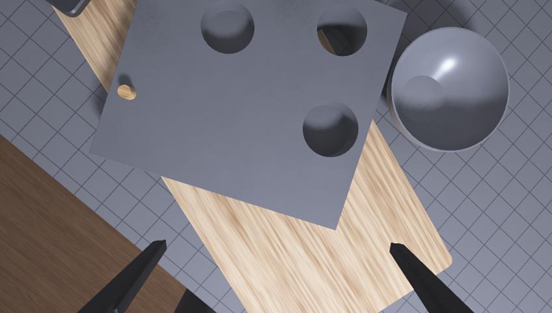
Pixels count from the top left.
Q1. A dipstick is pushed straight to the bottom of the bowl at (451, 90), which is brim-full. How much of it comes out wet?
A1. 3.9 centimetres

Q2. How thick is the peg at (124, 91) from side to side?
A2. 1.0 centimetres

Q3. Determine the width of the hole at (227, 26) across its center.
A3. 4.4 centimetres

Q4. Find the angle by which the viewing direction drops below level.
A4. 86 degrees

